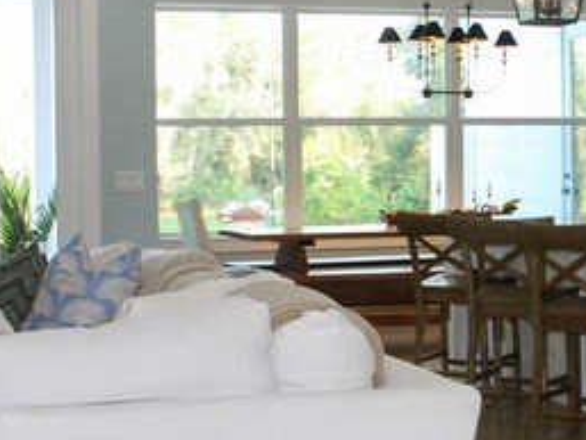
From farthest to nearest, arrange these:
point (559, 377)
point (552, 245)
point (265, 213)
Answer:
point (265, 213)
point (559, 377)
point (552, 245)

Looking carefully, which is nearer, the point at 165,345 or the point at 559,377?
the point at 165,345

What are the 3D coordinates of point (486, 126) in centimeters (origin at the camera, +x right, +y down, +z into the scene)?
(148, -71, 1067)

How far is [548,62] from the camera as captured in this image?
10879mm

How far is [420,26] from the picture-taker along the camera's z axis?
364 inches

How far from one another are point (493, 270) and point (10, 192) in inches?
107

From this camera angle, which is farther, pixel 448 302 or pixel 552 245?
pixel 448 302

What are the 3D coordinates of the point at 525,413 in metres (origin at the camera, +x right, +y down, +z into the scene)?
(1.02, 0.85, 6.13)

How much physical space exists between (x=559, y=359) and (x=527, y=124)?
4489mm

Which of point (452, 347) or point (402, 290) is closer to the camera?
point (452, 347)

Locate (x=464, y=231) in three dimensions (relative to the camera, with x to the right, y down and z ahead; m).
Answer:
(0.73, 0.05, 5.97)

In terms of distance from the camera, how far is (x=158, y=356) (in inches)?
133

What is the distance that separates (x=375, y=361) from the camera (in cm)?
363

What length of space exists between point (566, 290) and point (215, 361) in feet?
8.78

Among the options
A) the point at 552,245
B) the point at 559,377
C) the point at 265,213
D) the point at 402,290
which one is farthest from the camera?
the point at 265,213

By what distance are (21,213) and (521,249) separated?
9.33 feet

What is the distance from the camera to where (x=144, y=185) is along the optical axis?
24.4 ft

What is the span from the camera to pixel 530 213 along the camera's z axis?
1078 cm

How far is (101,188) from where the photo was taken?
7378mm

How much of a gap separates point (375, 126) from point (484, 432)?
4.72m

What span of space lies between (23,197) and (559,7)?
3077mm

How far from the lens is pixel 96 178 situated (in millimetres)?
7352

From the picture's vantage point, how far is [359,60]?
1039cm
